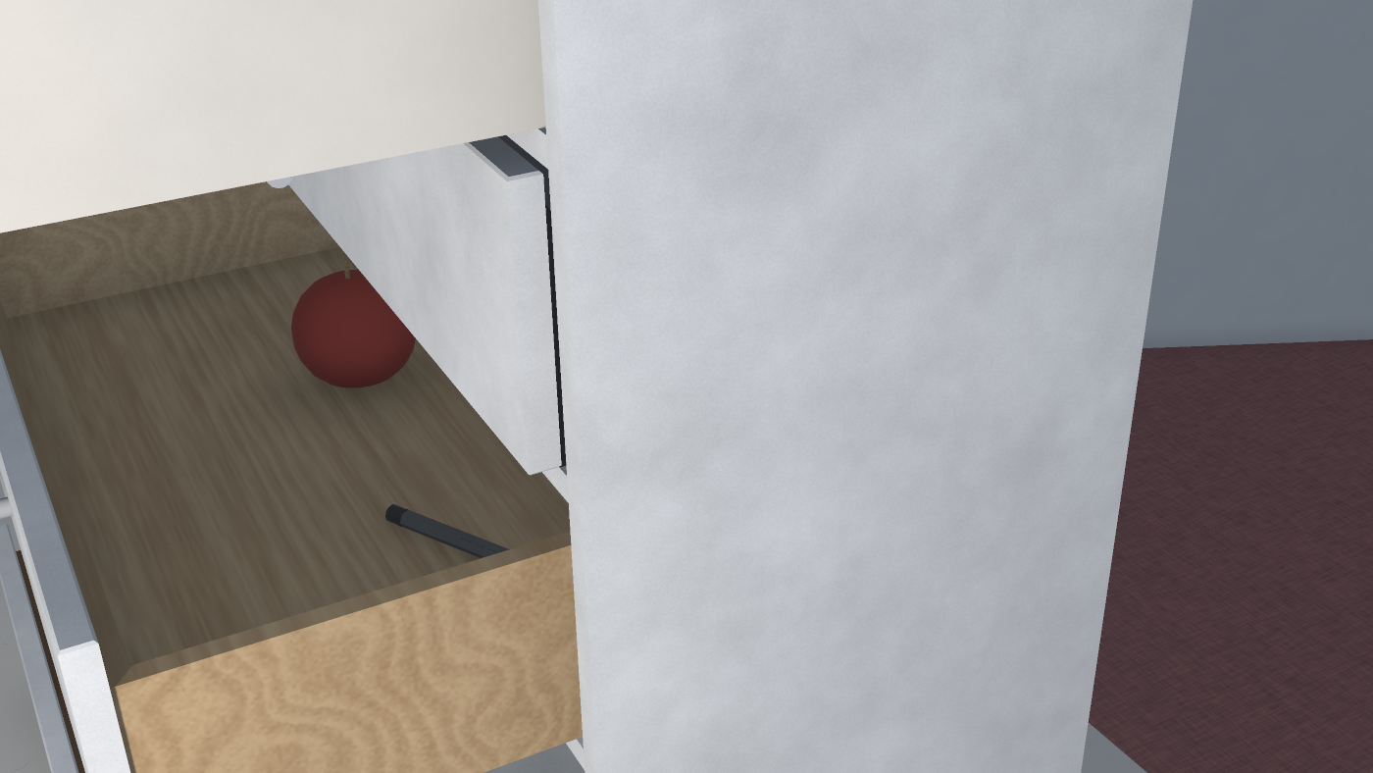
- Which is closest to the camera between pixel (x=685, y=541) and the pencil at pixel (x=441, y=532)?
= pixel (x=685, y=541)
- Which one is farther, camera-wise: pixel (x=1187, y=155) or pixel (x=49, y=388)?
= pixel (x=1187, y=155)
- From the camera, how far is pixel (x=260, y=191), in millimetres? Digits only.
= 948
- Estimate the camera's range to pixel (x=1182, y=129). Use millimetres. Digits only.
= 2599
